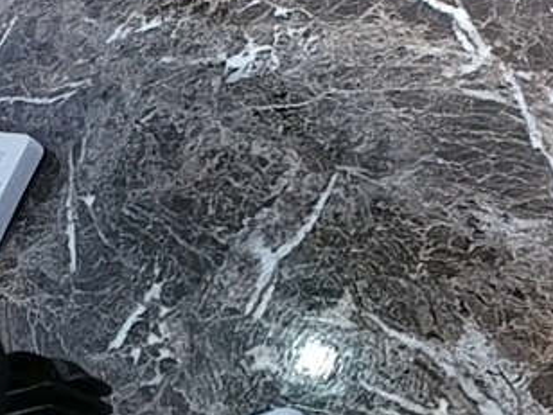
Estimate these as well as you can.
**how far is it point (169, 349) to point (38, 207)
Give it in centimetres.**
14.0 cm

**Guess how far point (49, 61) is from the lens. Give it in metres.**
0.411 m

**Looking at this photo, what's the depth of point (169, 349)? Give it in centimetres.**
25.7 cm

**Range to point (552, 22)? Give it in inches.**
9.8 in

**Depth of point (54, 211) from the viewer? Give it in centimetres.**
33.4 cm

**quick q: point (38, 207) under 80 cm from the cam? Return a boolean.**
true

